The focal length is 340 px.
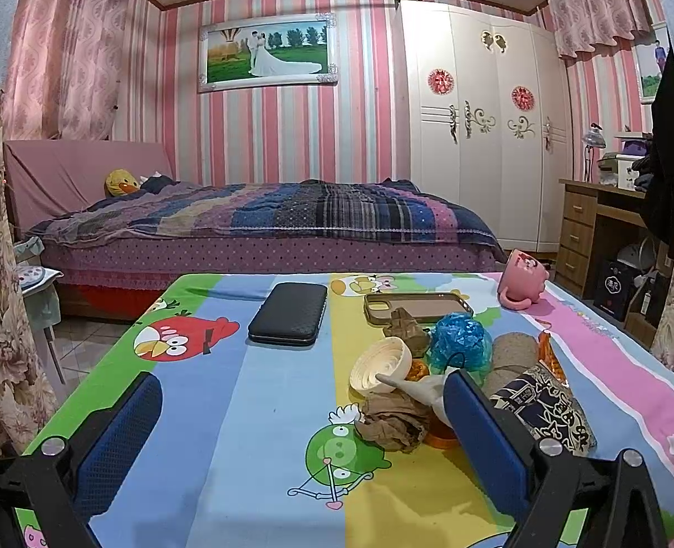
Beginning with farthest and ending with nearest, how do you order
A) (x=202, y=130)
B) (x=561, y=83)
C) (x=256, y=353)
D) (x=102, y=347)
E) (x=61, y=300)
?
(x=202, y=130), (x=561, y=83), (x=61, y=300), (x=102, y=347), (x=256, y=353)

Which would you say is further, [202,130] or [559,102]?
[202,130]

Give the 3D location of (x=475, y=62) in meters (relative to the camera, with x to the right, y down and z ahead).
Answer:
(1.172, -1.710, 2.261)

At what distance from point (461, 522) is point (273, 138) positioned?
10.667ft

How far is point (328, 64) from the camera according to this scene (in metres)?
2.796

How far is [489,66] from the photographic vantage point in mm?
2266

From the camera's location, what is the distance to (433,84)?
232.8 cm

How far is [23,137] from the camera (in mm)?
1226

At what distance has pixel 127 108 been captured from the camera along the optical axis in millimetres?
2345

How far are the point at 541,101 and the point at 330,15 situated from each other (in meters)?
2.094

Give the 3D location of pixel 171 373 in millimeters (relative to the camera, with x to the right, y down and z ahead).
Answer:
(-169, 103, 316)

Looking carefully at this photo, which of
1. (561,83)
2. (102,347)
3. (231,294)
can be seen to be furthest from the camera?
(561,83)

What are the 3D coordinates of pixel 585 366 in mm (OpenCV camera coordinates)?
(300, 107, 322)

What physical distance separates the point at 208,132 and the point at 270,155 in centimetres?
67.4

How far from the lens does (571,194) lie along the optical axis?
1951 mm

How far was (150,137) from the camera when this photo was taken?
9.222ft

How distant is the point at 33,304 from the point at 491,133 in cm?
299.3

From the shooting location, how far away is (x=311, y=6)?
2.602 metres

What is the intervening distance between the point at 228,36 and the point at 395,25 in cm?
160.2

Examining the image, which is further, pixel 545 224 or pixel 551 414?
pixel 545 224

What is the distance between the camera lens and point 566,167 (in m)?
2.477

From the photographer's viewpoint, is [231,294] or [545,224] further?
[545,224]

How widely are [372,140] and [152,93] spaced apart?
7.314 feet
